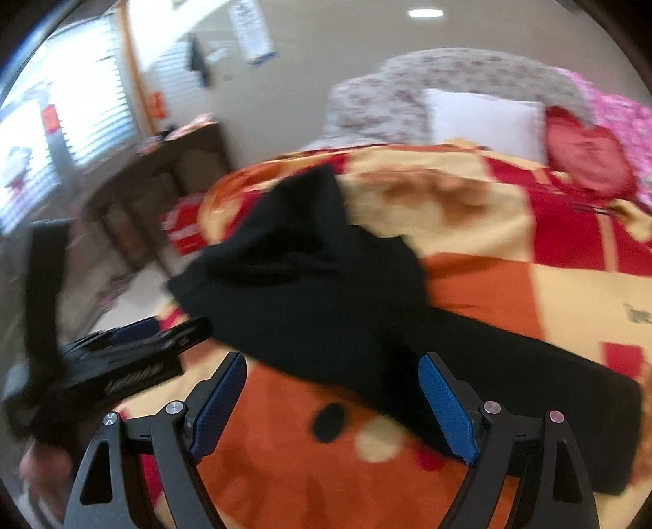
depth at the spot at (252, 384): 0.214 meters
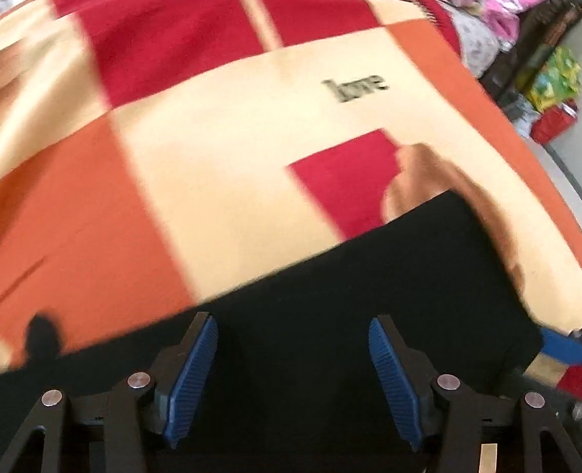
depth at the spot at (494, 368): 0.129 meters
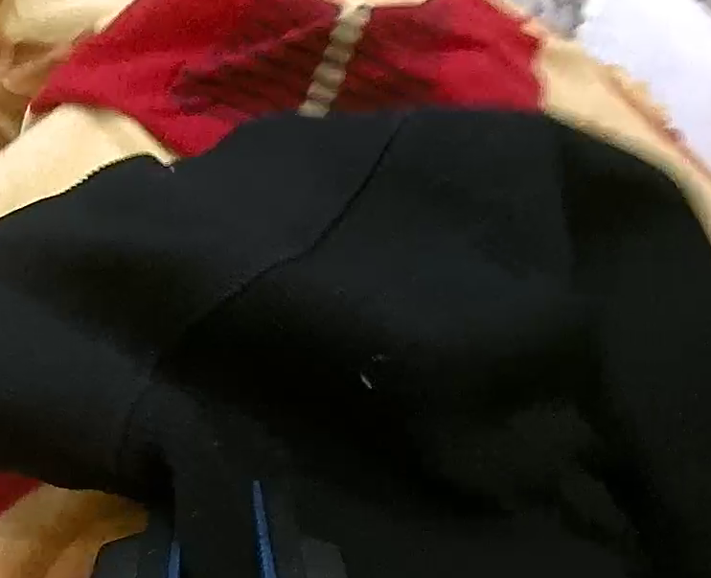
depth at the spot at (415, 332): 0.147 meters
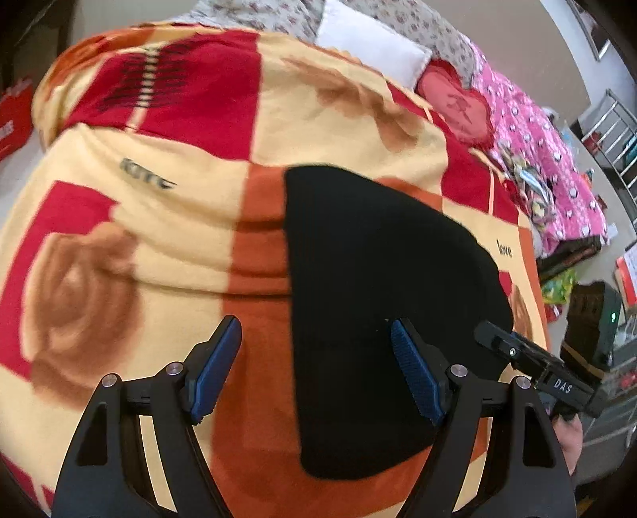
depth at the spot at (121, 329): 0.104 meters
